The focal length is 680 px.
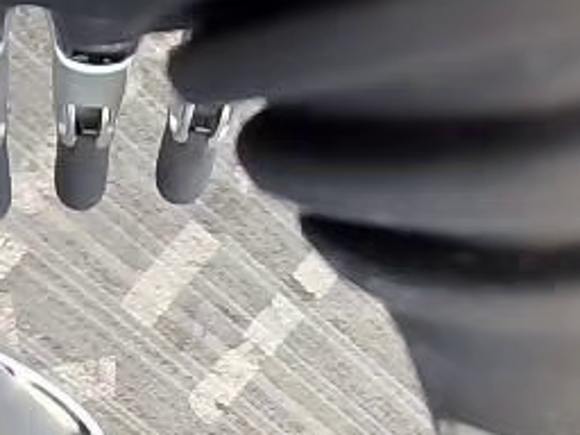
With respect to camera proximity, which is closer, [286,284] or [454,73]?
[454,73]

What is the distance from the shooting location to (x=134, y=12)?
0.07m

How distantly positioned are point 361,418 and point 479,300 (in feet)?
2.34

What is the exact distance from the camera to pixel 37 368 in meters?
0.61

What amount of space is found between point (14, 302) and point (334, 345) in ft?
1.09

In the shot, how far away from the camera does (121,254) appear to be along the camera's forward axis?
2.092 feet

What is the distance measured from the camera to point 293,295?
71.2 cm

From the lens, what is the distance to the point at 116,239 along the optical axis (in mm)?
635

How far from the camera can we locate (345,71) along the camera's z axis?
0.07 metres

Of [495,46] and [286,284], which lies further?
[286,284]

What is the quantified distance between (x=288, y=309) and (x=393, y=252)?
25.23 inches

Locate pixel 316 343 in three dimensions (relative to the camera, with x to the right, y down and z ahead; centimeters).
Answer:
(2.5, 13.0, 72.6)

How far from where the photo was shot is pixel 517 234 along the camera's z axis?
2.69 inches

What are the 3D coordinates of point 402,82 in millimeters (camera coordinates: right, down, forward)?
(9, -12, 65)

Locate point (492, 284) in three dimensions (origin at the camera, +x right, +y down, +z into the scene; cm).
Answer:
(1.9, 0.7, 7.2)

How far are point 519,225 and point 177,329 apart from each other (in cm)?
62.1

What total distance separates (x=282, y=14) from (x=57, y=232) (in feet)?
1.94

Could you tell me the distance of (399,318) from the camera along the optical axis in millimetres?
84

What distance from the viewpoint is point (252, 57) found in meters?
0.07
